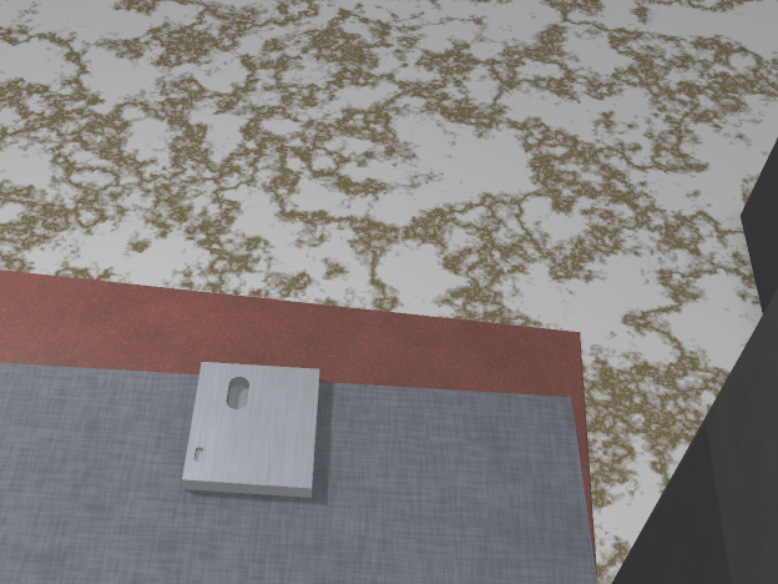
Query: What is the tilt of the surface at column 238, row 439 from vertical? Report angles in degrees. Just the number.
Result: 90
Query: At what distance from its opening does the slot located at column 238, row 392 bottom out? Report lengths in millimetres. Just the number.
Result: 15
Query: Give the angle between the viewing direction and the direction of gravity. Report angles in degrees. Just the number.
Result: 42
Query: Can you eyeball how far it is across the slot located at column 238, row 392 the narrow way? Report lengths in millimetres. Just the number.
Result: 21
